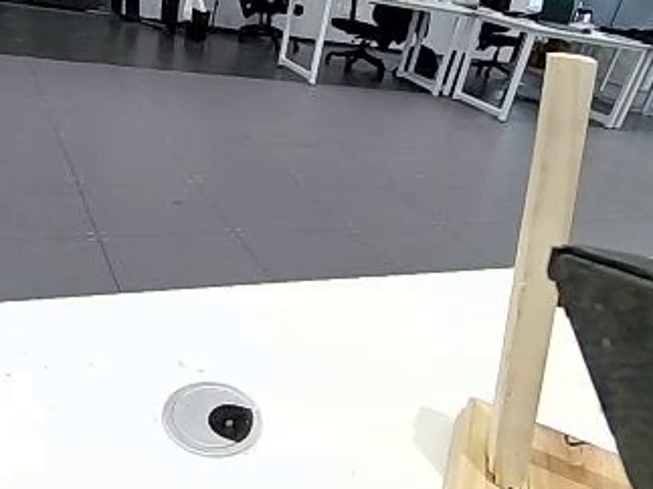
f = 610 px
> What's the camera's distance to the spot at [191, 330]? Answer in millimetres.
439 mm.
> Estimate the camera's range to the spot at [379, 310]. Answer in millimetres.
523 mm.
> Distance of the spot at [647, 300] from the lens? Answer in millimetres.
76 mm.
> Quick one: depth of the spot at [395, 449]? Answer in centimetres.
37.1 cm.
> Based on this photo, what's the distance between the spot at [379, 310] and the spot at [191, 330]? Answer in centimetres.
16.6 cm.
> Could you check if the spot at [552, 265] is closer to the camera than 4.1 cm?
No.
